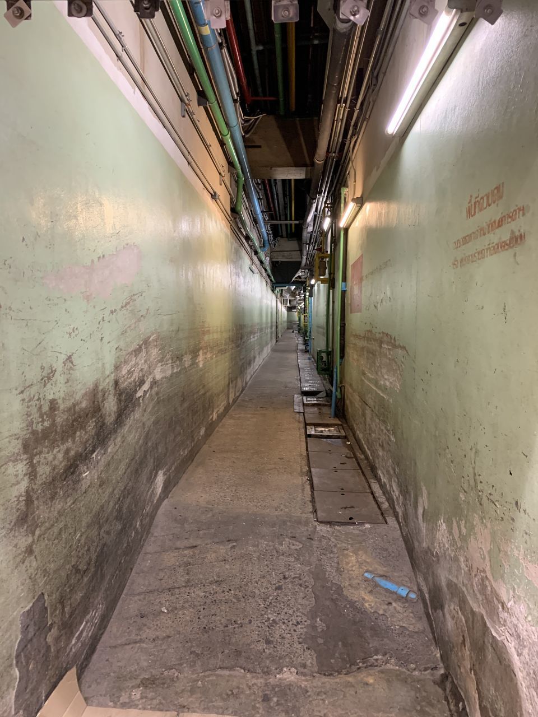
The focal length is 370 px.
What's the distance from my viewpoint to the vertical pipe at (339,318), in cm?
Depth: 473.0 centimeters.
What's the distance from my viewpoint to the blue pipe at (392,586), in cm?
Depth: 213.4 centimeters.
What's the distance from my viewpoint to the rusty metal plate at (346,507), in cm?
Depth: 280.2 centimeters.
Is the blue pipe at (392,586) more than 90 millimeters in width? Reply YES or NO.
NO
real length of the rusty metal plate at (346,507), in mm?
close to 496 millimeters
